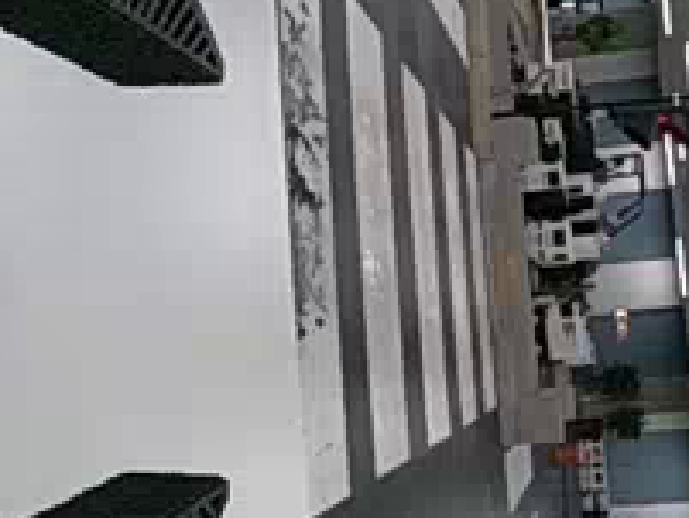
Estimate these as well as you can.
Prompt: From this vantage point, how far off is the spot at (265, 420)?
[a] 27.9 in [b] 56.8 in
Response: [a] 27.9 in

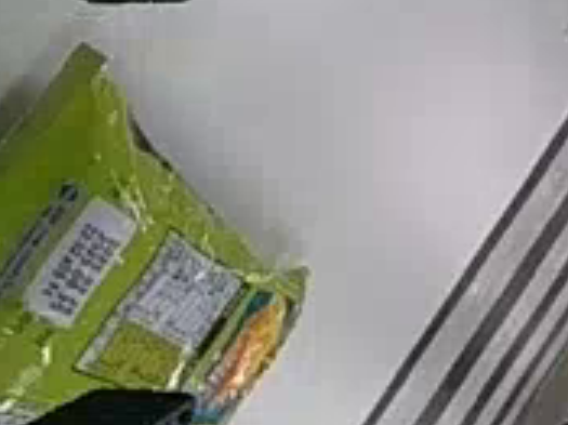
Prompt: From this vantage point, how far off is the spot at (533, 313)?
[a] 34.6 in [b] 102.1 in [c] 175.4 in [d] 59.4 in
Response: [c] 175.4 in

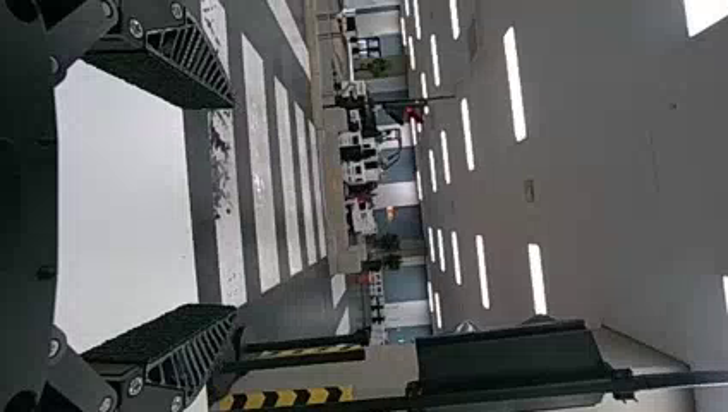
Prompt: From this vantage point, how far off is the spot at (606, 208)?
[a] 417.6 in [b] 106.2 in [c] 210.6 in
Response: [b] 106.2 in

